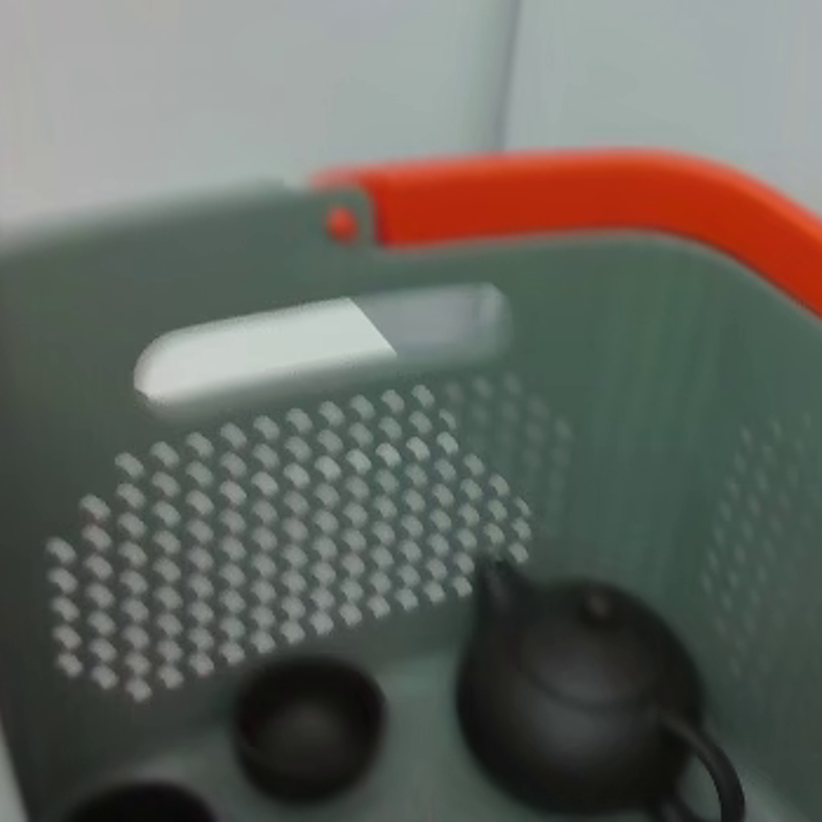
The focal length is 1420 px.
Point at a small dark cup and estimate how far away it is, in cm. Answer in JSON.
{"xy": [306, 729], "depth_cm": 45.2}
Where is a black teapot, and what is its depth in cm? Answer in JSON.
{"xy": [585, 694], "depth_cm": 44.4}
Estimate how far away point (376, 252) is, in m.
0.404
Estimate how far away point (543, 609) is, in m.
0.469
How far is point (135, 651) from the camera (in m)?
0.426
